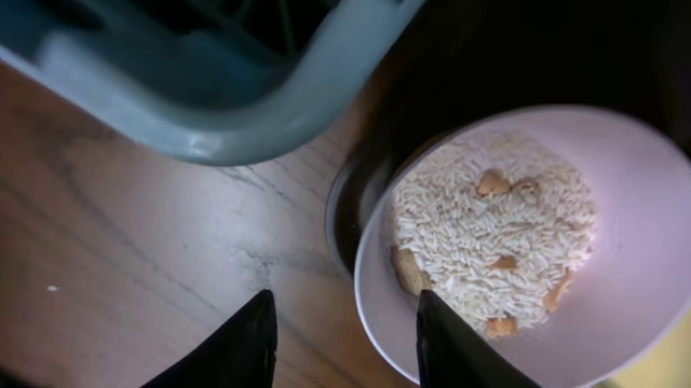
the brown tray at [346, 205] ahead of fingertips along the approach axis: 0.068 metres
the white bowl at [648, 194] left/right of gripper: Right
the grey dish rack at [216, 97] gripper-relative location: Left 0.022 metres / up 0.061 metres / back 0.009 metres
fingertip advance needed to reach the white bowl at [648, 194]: 0.055 metres
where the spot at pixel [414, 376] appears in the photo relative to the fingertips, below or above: Below
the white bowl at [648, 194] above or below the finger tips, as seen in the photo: Above
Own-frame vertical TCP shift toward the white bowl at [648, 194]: Up
